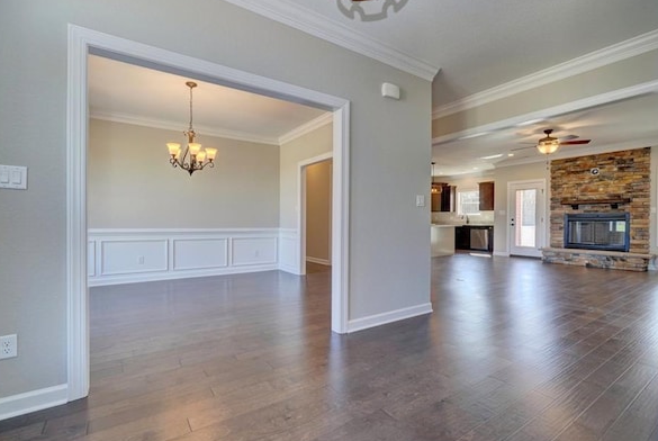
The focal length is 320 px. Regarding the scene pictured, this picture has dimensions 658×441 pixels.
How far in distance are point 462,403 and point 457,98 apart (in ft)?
12.8

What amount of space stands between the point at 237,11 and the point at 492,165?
929 centimetres

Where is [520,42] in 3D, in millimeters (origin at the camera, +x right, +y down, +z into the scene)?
(1851, -1723, 3116)

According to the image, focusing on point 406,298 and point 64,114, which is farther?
point 406,298

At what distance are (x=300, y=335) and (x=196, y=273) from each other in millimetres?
3573

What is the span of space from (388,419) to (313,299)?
8.48 feet

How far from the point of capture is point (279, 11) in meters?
2.57

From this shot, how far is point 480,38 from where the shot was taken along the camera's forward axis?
3060 millimetres

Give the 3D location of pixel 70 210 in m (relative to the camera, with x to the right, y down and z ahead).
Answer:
(-1.51, -0.05, 1.84)

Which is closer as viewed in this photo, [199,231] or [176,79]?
[176,79]

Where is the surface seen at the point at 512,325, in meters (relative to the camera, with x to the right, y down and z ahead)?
(1.86, 1.07, 3.20)

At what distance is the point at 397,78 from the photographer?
133 inches

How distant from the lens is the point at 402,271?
3.41m

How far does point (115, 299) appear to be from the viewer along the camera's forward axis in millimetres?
4081

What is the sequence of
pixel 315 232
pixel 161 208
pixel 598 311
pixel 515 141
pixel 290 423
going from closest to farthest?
pixel 290 423 → pixel 598 311 → pixel 161 208 → pixel 515 141 → pixel 315 232

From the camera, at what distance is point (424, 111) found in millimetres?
3605

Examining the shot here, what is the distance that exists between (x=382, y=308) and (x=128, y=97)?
170 inches

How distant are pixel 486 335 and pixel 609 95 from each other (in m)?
2.75

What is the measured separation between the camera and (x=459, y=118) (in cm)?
459

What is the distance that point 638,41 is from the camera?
3.03m

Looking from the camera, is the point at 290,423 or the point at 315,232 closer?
the point at 290,423

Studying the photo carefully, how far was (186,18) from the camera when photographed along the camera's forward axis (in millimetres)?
2217

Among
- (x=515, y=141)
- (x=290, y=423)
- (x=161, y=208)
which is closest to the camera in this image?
(x=290, y=423)
